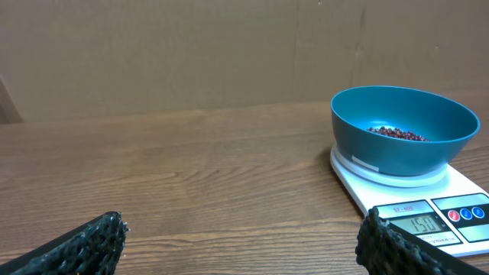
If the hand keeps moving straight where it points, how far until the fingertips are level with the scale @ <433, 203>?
15.4 cm.
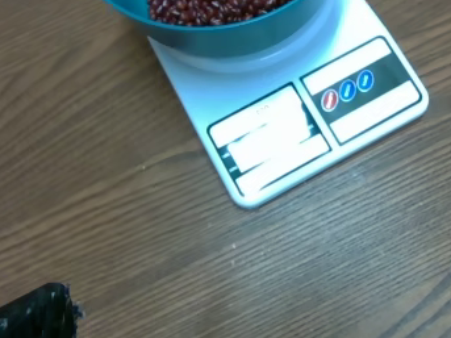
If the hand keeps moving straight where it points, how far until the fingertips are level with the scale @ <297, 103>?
20.9 cm.
